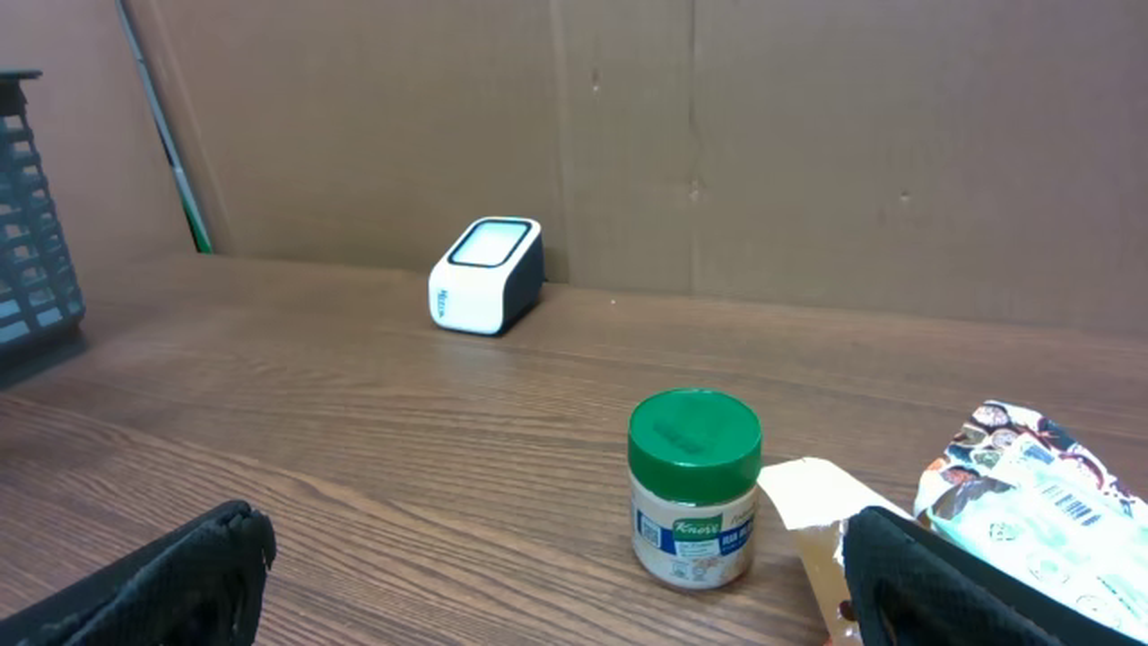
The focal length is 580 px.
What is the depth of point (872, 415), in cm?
41.9
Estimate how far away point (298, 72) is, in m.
0.762
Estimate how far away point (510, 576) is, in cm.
31.4
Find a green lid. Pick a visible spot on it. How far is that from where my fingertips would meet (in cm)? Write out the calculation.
Where the fingertips would meet: pixel (567, 534), depth ≈ 9.5 cm
Green lid: pixel (695, 429), depth ≈ 28.6 cm
Forward = object depth - fingertip depth = 28.6 - 9.5 = 19.1 cm
Right of the fingertips ≈ 6.2 cm
Down from the fingertips ≈ 1.9 cm
Distance = √(forward² + right² + down²) = √(19.1² + 6.2² + 1.9²) = 20.2 cm
